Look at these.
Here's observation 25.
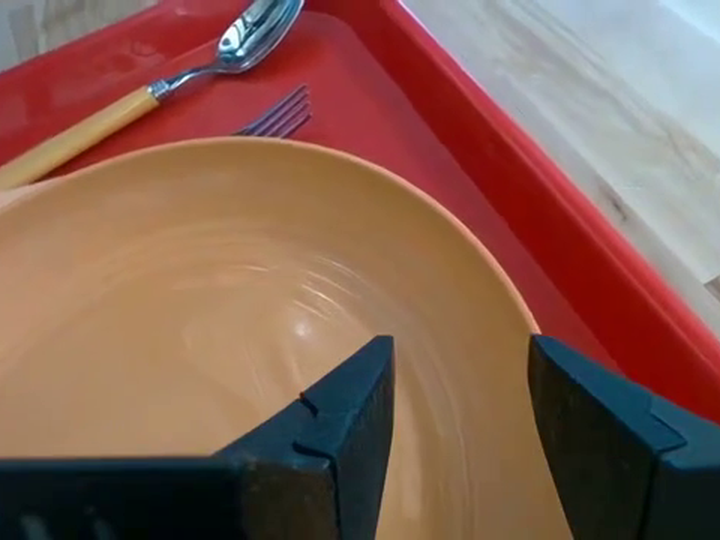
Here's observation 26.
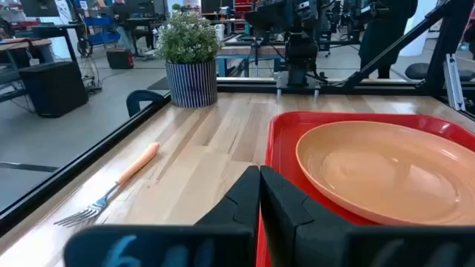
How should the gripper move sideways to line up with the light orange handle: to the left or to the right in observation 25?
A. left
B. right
A
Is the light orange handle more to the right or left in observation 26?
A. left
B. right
A
